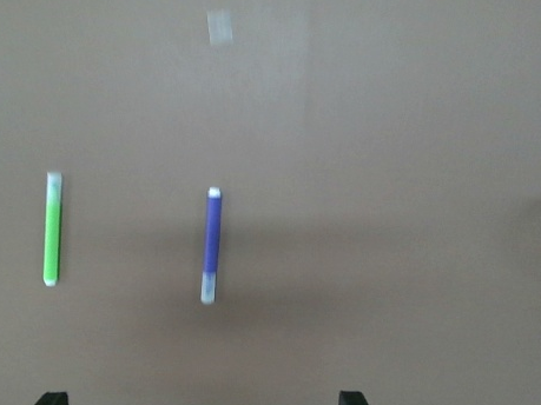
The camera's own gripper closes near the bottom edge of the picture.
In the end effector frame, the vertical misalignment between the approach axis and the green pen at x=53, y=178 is 9 centimetres up.
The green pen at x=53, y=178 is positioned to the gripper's left.
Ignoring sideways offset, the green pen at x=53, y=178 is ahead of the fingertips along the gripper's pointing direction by 36 centimetres.
